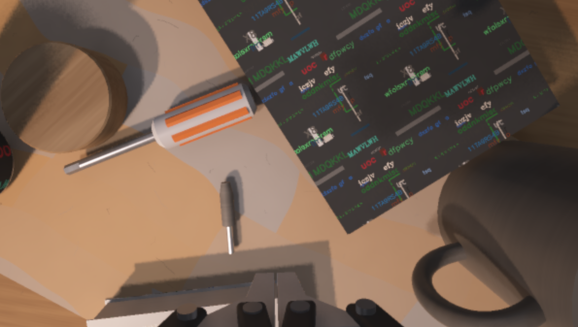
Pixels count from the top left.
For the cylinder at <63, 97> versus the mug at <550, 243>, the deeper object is the cylinder.
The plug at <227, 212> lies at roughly 231 millimeters from the camera.
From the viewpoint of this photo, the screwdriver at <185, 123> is 210 millimeters away.
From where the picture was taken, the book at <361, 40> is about 198 millimeters away.
